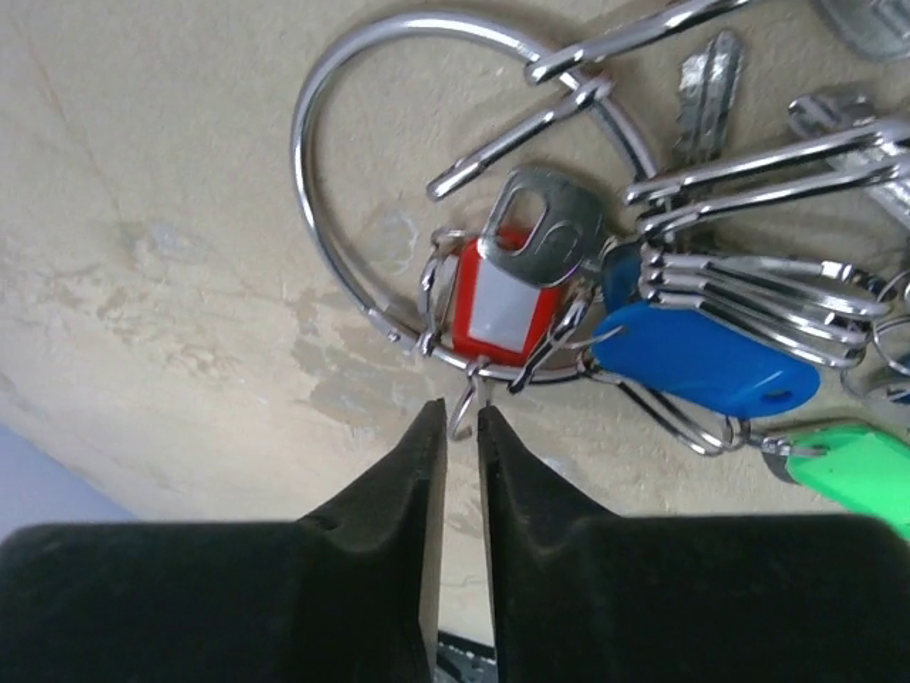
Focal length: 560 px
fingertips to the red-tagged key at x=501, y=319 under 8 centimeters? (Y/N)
Y.
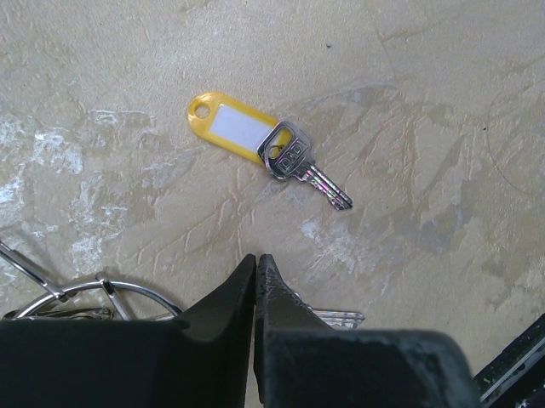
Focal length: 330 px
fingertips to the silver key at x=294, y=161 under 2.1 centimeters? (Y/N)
N.
